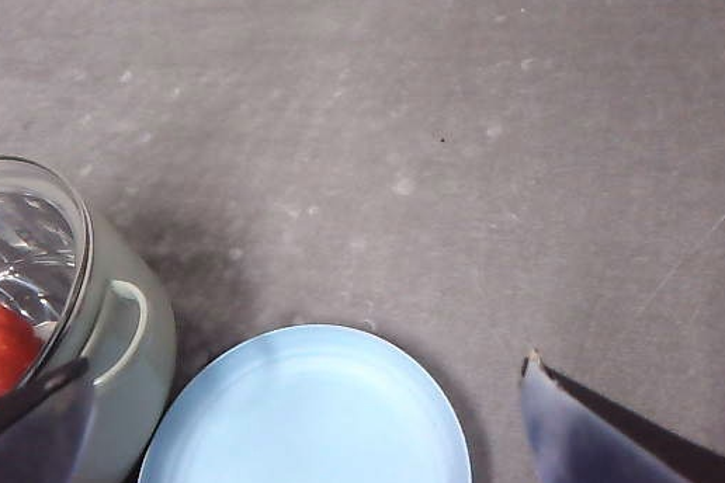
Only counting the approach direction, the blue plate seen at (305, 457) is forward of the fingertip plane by 21 cm.
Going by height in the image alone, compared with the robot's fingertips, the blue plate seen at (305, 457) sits lower.
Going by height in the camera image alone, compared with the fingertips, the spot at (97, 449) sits lower.
